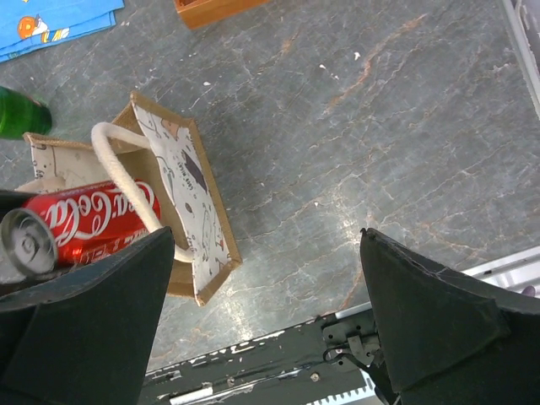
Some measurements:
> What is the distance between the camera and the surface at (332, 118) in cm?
44.5 cm
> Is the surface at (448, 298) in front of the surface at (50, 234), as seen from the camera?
Yep
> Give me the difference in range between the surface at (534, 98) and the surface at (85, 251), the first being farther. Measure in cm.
17.7 cm
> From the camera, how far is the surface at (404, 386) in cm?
10.3 cm
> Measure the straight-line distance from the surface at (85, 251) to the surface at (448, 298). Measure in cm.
24.1 cm
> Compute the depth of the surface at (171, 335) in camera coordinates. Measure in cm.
48.8 cm
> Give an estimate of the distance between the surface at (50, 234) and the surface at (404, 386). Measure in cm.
23.1 cm
